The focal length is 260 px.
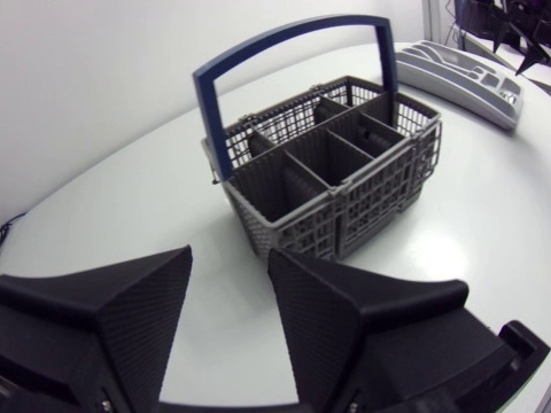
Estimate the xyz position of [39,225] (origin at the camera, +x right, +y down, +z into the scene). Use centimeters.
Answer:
(-53.2, 5.7, 41.3)

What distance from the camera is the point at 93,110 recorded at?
0.47 metres

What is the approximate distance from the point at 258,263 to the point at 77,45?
586mm

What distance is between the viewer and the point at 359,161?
22.1 centimetres

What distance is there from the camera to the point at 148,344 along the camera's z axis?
6.0 cm

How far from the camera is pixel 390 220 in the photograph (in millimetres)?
286

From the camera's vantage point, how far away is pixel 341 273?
69mm

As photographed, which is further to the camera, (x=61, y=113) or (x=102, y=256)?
(x=61, y=113)

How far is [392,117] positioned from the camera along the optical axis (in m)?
0.28

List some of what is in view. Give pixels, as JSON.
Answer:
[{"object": "organizer", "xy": [459, 75]}]

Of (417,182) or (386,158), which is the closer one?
(386,158)

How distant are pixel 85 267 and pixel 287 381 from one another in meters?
0.33

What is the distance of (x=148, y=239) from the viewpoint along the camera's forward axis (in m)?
0.34

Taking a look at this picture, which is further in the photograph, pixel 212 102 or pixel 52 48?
pixel 52 48

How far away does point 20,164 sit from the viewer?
1.335 ft

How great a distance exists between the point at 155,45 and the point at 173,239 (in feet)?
1.54

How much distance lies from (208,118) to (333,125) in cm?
12.9

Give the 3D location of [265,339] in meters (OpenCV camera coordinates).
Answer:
(-0.005, 0.128, 0.228)
